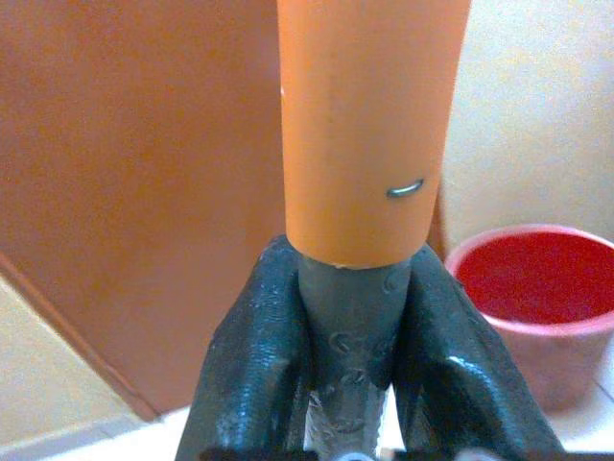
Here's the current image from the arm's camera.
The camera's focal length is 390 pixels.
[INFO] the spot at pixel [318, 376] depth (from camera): 7.6 cm.
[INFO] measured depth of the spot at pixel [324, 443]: 9.0 cm.
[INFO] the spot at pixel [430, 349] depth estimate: 6.2 cm.
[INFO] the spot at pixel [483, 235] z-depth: 83.2 cm.
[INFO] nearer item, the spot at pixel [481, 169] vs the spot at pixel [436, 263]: The spot at pixel [436, 263].
